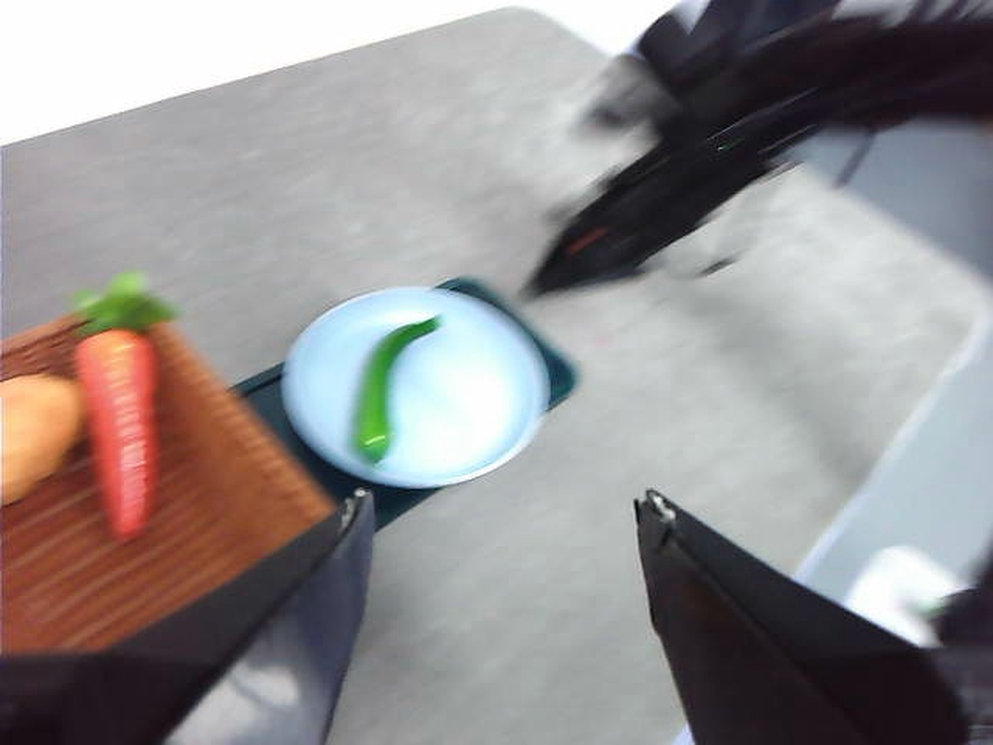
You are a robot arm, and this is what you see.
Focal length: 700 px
Is the wicker basket @ x=233, y=497 less than 20 centimetres away from the gripper tips or not?
a. Yes
b. No
b.
Is the tan potato @ x=39, y=404 less than 98 centimetres away from the gripper tips or not?
a. Yes
b. No
a.
Is the pepper @ x=374, y=438 less than 20 centimetres away from the gripper tips or not?
a. Yes
b. No
b.
